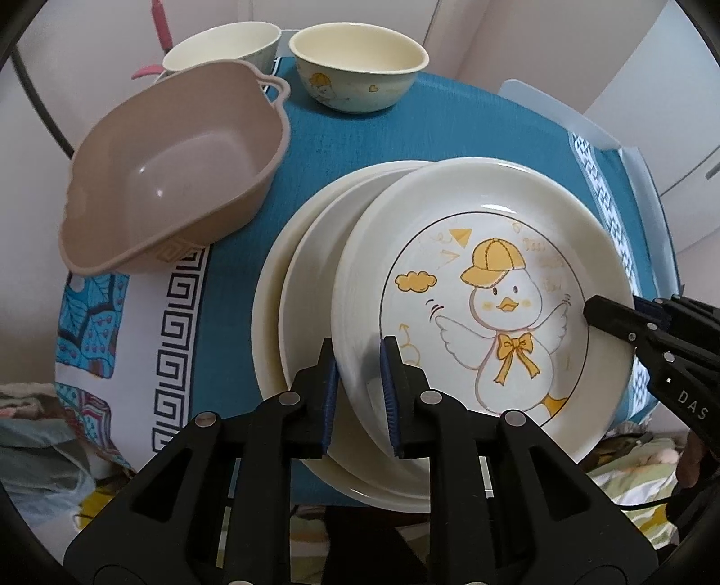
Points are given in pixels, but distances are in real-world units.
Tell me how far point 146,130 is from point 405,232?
0.875 ft

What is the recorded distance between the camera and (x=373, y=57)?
23.3 centimetres

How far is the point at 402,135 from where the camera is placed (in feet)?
0.769

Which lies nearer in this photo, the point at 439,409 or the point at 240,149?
the point at 439,409

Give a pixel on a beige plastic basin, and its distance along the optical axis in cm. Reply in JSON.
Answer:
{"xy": [176, 176], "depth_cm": 20.3}

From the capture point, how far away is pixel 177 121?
195mm

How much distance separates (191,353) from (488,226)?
0.720 ft

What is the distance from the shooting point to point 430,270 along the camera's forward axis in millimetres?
154

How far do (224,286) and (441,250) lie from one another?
14.9 centimetres

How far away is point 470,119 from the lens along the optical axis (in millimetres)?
261

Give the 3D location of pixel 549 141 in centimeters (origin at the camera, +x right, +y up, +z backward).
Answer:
(28.4, 20.8, -28.9)

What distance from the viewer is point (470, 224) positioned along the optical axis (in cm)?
15.9

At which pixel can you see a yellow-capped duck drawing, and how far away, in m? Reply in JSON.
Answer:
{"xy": [486, 288], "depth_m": 0.156}

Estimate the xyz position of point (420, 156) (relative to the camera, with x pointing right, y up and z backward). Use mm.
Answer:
(59, 117, -231)

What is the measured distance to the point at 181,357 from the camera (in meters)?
0.163

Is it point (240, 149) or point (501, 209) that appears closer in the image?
point (501, 209)

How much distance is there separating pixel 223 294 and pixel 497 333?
185mm

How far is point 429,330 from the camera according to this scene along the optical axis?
14.7 cm
